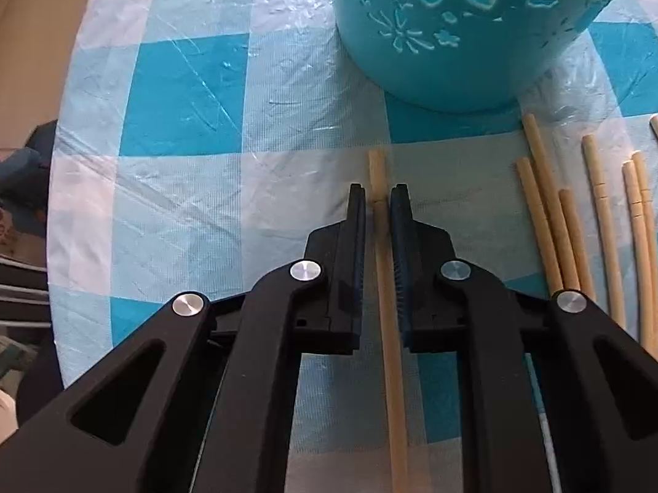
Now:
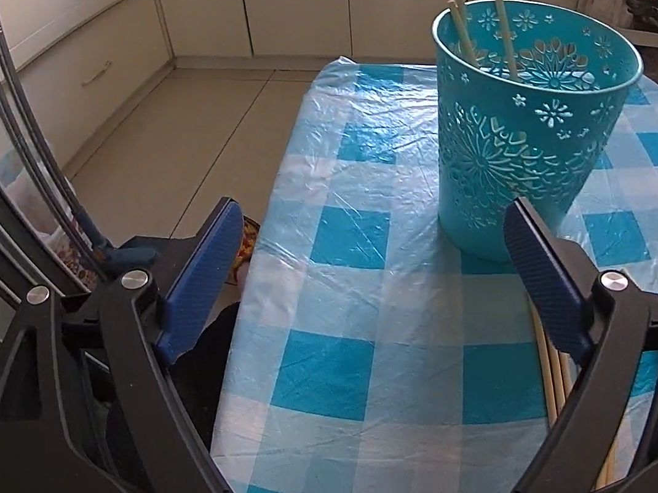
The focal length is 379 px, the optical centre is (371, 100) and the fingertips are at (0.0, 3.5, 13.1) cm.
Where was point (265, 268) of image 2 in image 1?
[64, 182]
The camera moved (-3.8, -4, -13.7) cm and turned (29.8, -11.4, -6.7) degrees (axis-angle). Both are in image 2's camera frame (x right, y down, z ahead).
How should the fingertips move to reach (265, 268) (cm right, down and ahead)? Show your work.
Same point in image 1: (64, 182)
Lens distortion: too large to triangulate
Depth: about 25.0 cm
Right of the camera: about -7.7 cm
Down from the camera: about 12.2 cm
Offset = (right, down, depth) - fingertips = (-7.7, 12.2, 25.0) - (0.0, 3.5, 13.1) = (-7.7, 8.7, 11.9) cm
Between the fingers? no
